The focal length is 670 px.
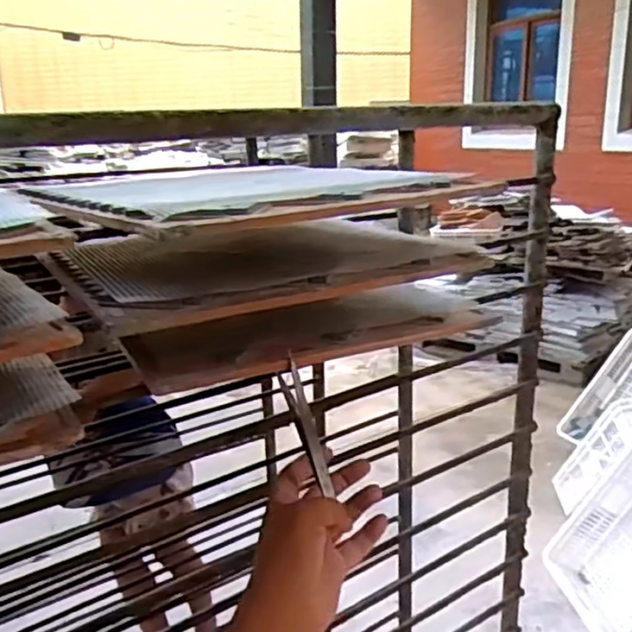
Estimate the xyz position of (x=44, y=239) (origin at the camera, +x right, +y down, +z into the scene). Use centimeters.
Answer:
(-13.5, -3.8, 33.6)

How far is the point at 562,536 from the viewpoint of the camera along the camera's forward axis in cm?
210.8

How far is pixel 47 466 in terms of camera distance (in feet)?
3.639

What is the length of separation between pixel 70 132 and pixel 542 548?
6.883 ft

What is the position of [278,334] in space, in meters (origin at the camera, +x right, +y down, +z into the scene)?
(-0.029, 0.014, 0.516)

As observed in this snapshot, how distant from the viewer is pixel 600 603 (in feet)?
6.340

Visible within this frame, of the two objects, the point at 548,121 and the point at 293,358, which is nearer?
the point at 293,358

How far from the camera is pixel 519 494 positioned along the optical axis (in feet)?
2.660

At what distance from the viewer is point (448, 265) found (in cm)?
51.1

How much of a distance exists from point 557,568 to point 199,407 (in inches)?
54.64

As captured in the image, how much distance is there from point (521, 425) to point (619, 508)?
4.929 ft

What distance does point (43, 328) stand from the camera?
0.383 metres

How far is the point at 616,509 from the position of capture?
2.040 metres

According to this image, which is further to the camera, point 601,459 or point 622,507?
point 601,459

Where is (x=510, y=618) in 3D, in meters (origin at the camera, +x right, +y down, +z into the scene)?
(0.247, 0.384, 0.855)

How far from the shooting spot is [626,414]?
2.076 metres

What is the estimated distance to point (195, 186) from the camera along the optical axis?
54.8 centimetres

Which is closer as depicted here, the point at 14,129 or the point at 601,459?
the point at 14,129

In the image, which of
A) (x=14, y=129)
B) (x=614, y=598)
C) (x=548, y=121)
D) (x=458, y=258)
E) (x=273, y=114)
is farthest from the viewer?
(x=614, y=598)

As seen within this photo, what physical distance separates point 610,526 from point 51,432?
6.734 feet

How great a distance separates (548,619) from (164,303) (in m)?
1.895

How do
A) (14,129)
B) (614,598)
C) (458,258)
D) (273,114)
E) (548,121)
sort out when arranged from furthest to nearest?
(614,598), (548,121), (458,258), (273,114), (14,129)

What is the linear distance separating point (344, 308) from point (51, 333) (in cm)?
25.8
